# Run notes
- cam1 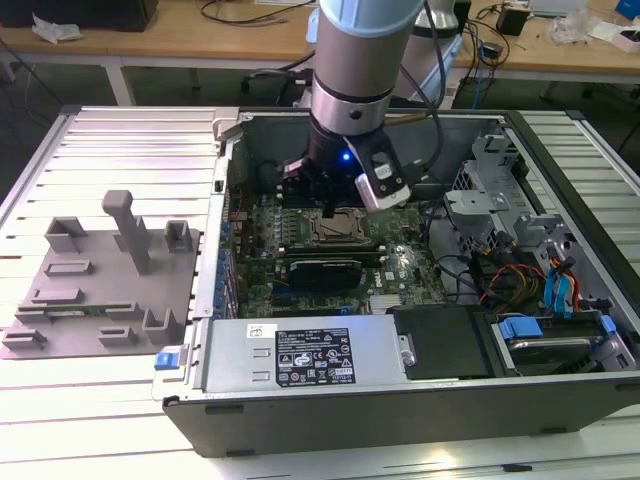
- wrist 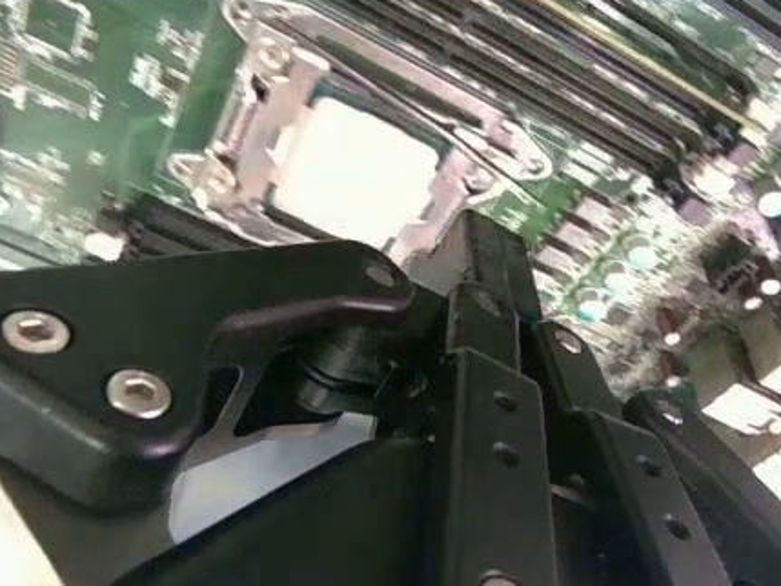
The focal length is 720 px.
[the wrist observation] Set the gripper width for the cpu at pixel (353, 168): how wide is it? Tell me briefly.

About 4.5 centimetres.

